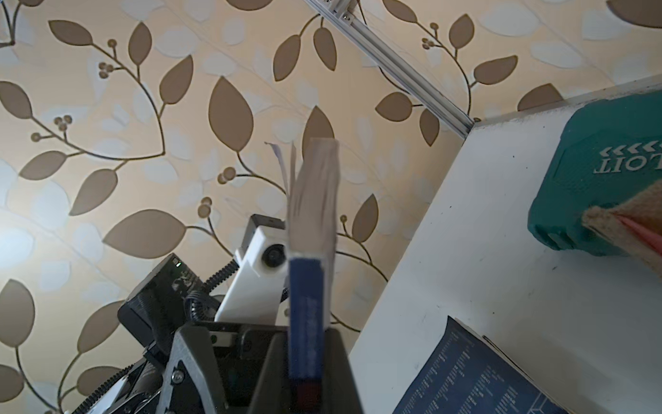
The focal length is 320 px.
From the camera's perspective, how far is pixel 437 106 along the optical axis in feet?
2.628

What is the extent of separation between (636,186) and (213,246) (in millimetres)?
658

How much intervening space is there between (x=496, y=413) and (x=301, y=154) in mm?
535

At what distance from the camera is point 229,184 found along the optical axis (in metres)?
0.687

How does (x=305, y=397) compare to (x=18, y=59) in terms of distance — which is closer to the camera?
(x=305, y=397)

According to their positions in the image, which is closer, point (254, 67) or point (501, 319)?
point (501, 319)

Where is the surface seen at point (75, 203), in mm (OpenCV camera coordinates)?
(-514, -6, 595)

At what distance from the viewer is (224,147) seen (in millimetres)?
676

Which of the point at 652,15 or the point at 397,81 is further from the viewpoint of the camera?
the point at 397,81

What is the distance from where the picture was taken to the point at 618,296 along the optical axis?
1.230 ft

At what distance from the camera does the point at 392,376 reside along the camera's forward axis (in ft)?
1.899

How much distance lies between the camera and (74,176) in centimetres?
59.0

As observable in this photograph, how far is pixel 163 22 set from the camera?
613mm

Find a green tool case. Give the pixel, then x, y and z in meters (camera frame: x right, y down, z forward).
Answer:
[626,166], at (0.308, -0.042, 0.371)

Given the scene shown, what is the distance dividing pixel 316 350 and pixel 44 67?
0.791m

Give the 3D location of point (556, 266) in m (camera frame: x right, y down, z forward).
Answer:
(0.277, 0.066, 0.443)

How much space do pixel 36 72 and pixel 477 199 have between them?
88.1 cm

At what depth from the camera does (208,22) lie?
0.642m
